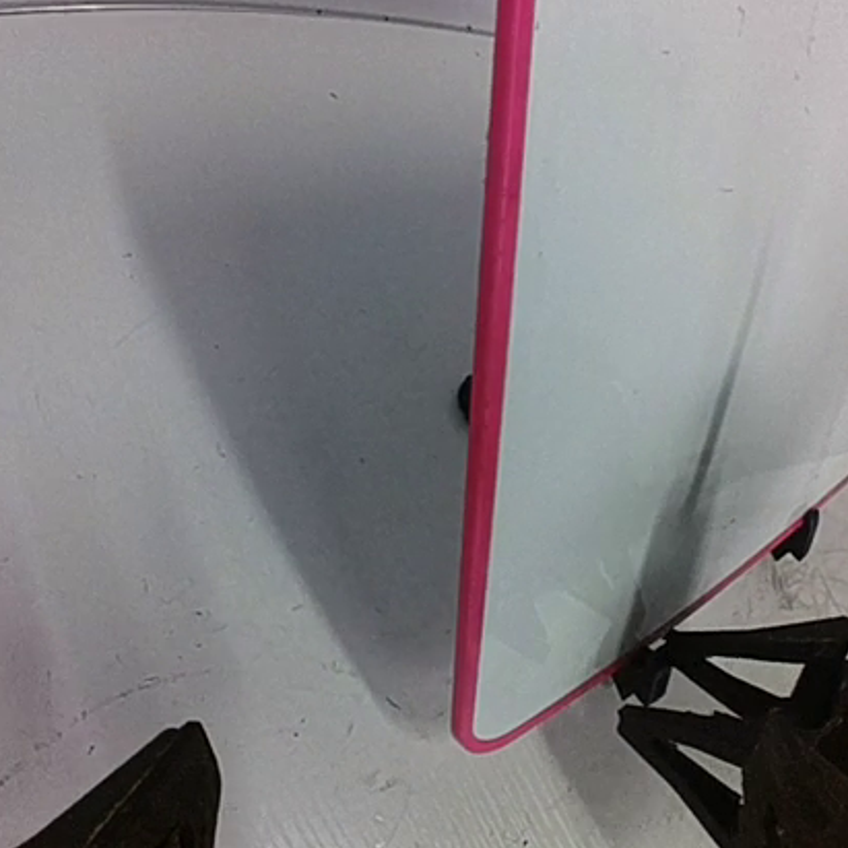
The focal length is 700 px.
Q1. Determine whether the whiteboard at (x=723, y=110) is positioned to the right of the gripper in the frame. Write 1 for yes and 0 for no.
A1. 1

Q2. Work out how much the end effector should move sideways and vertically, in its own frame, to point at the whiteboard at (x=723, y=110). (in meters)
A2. right by 0.064 m / up by 0.087 m

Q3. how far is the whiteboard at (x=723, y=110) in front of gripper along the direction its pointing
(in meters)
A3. 0.128 m

